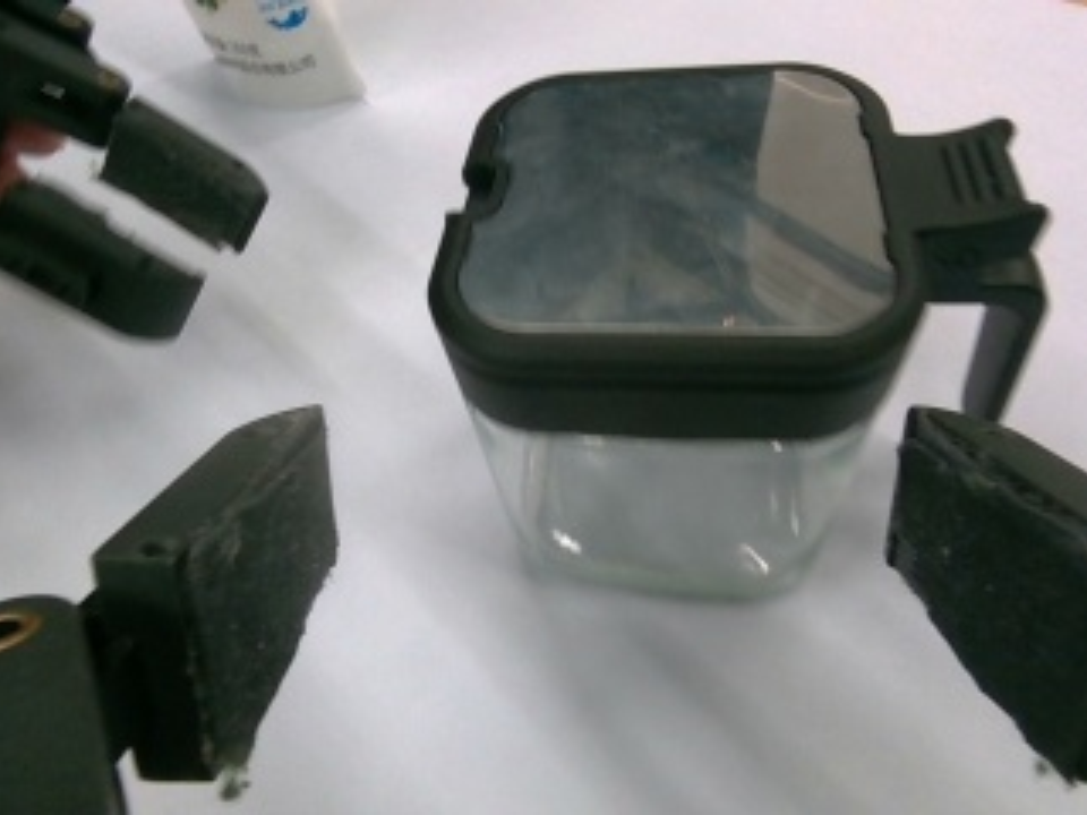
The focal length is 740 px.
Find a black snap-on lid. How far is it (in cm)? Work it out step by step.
Pixel: (704, 239)
Endpoints: (439, 251), (1027, 251)
Apparent span = 1027 - 439 = 588 px
Actual span ≈ 9.3 cm
Distance = focal length × actual span / apparent span = 740 × 9.3 / 588 = 11.7 cm
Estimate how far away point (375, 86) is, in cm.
31.6
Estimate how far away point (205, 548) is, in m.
0.065
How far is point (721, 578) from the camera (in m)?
0.169
